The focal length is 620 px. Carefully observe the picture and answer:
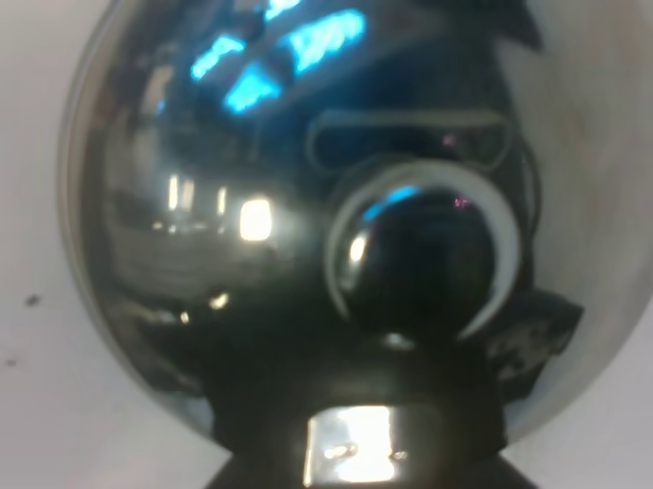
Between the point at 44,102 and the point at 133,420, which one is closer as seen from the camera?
the point at 44,102

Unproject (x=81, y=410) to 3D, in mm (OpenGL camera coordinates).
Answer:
(-83, -55, -209)

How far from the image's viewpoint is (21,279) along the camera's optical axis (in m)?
0.180

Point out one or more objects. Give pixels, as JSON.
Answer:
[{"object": "stainless steel teapot", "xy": [255, 203]}]

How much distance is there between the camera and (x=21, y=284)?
0.180 m

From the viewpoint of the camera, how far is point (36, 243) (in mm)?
178

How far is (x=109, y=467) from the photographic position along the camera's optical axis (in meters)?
0.226

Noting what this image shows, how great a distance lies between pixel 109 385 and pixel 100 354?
1.4 centimetres

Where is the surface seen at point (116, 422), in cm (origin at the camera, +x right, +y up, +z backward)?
(-7.4, -6.2, -22.0)

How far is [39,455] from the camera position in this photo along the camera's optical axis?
0.676 feet

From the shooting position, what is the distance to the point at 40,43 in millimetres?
158

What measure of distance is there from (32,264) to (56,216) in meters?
0.016

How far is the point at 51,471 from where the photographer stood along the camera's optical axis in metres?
0.211

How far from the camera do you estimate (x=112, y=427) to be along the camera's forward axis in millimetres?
220

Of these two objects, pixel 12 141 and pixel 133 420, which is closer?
pixel 12 141

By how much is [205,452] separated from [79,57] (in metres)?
0.163

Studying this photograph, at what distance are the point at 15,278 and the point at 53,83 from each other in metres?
0.056
